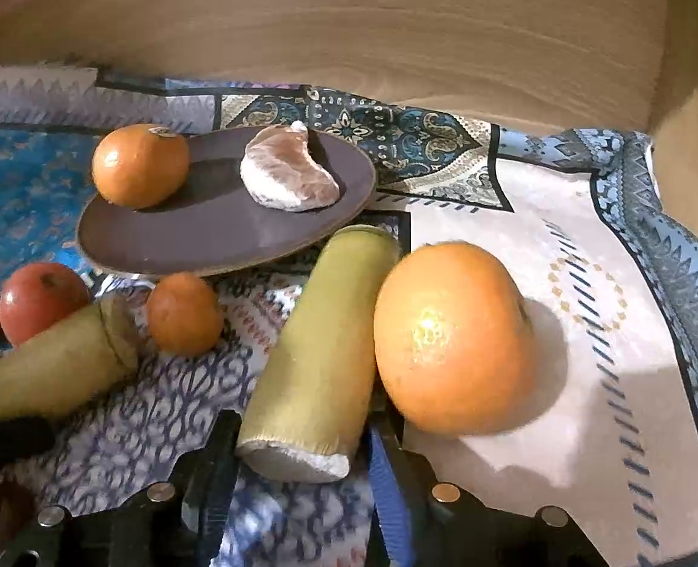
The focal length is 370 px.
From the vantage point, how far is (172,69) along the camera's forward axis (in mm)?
293

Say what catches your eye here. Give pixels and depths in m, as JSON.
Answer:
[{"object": "large orange", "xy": [455, 340], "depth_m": 0.098}]

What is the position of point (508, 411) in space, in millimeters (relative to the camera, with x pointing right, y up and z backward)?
(50, -37, -102)

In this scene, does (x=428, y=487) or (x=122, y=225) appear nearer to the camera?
(x=428, y=487)

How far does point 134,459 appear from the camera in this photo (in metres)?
0.107

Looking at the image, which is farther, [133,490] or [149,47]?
[149,47]

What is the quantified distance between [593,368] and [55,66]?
0.437m

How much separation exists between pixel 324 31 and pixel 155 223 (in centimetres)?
20.8

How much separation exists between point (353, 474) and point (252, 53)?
328 millimetres

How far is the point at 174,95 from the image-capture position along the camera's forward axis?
29.4 centimetres

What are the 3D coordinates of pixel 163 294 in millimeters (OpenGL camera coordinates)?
(-71, -3, -132)

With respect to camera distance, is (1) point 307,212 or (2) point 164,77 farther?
(2) point 164,77

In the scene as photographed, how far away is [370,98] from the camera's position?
0.296m

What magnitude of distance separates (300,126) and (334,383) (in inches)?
8.94

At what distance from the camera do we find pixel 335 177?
0.235 m

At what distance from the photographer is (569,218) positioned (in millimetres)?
242

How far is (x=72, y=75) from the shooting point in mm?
221

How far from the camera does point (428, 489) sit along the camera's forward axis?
0.255 feet
